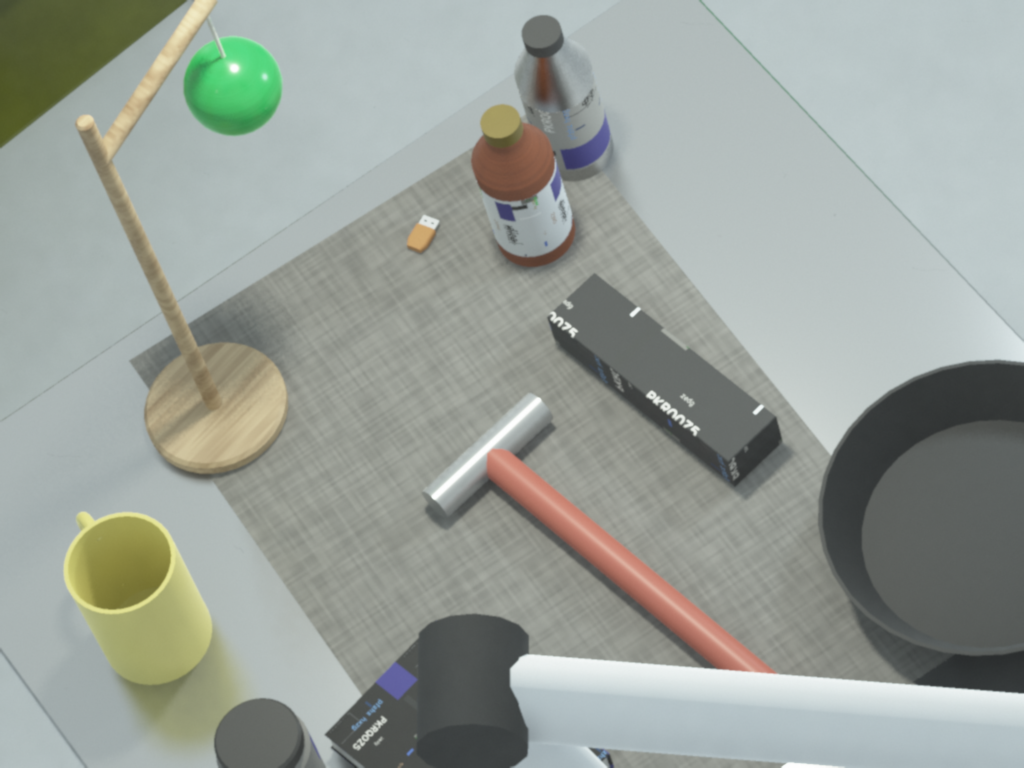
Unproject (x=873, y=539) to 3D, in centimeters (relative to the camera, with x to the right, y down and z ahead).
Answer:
(26.1, 11.2, 320.7)

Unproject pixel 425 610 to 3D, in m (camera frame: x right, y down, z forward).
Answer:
(-0.063, 0.165, 3.247)

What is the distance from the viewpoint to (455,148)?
3.452 m

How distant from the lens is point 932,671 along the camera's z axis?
3.150m

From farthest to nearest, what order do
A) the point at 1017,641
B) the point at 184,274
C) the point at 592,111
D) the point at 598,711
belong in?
1. the point at 184,274
2. the point at 592,111
3. the point at 1017,641
4. the point at 598,711

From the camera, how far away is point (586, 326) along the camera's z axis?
330.2 centimetres

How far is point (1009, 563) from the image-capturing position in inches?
125.10

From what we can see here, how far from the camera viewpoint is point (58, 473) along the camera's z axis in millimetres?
3364

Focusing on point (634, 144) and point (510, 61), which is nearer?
point (634, 144)

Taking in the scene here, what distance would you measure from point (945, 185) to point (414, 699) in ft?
4.118

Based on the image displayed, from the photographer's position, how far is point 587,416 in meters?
3.307

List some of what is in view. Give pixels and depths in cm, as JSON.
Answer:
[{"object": "box", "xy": [665, 379], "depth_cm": 326.7}, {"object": "mug", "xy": [137, 597], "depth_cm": 329.2}]

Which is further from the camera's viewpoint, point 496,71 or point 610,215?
point 496,71

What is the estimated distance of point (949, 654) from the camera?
3154mm

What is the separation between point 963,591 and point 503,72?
137.5 cm

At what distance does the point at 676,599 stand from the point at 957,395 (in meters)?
0.256

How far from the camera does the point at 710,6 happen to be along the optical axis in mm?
4422

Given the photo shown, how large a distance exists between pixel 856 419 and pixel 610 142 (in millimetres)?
339
